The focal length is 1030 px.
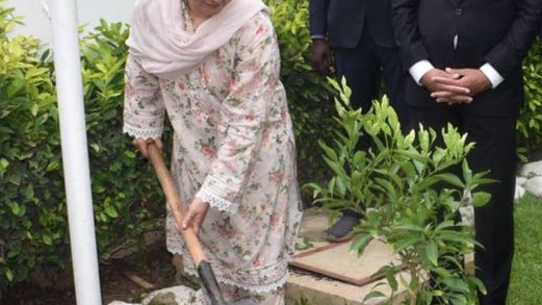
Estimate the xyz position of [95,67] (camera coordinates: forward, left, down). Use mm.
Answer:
(4864, 827, -403)

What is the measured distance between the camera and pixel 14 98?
175 inches

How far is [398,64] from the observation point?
17.0ft

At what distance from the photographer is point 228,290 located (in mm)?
4086

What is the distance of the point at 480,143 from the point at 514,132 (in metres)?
0.18

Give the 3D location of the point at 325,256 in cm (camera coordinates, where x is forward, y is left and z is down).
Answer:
(509, -27, 51)

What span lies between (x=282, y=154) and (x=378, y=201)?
67 centimetres

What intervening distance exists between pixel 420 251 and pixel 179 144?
1211mm

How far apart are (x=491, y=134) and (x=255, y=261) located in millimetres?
1150

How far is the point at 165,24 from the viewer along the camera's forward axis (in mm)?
3714

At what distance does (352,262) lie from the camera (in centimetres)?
499

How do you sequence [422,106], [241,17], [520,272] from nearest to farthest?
1. [241,17]
2. [422,106]
3. [520,272]

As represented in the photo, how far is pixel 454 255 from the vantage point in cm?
380

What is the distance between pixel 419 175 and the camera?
3104 millimetres

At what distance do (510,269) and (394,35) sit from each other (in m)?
1.14

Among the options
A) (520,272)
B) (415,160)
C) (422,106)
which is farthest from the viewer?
(520,272)

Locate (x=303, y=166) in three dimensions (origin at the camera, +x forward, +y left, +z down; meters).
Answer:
(6.00, -0.19, 0.08)

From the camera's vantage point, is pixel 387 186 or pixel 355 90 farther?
pixel 355 90

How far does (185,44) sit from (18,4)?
1.84m

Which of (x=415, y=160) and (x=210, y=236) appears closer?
(x=415, y=160)

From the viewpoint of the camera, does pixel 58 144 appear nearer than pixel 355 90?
Yes

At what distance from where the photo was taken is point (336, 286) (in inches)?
187

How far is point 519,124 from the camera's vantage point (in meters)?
7.05
